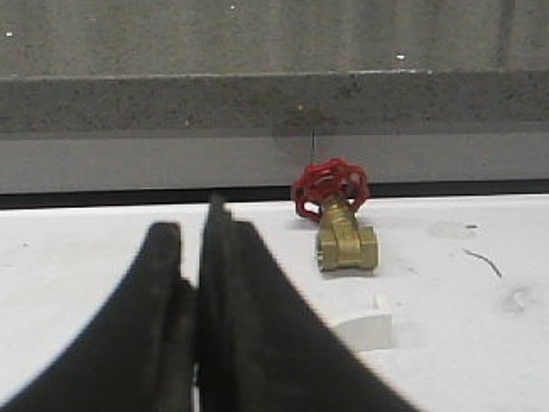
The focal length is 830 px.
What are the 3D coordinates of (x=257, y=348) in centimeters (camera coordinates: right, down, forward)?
(-0.2, 1.4, 8.6)

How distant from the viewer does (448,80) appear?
569 millimetres

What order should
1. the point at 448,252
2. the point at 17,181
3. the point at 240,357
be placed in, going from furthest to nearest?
1. the point at 17,181
2. the point at 448,252
3. the point at 240,357

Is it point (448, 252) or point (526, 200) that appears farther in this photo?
point (526, 200)

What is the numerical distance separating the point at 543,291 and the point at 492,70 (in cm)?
15.4

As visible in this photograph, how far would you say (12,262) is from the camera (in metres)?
0.510

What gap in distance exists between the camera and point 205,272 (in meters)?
0.128

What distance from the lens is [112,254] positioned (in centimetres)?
52.3

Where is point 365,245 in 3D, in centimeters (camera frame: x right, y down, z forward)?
(5.3, 2.3, 50.4)

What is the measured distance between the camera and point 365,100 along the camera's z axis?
572mm

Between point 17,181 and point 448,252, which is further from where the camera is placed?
point 17,181

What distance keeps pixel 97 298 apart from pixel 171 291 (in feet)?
1.278

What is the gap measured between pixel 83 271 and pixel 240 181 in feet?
0.464

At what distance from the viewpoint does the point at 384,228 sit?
566 mm

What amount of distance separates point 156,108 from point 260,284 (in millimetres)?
469

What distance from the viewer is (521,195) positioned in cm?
61.4

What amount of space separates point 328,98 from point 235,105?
2.52 inches

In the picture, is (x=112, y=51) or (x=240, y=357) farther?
(x=112, y=51)

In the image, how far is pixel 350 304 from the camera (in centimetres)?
48.6

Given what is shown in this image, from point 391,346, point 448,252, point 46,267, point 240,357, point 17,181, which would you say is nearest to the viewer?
point 240,357

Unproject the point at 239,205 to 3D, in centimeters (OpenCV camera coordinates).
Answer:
(-2.5, -0.1, 58.8)

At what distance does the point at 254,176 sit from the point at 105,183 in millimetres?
106

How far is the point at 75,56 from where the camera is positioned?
582mm
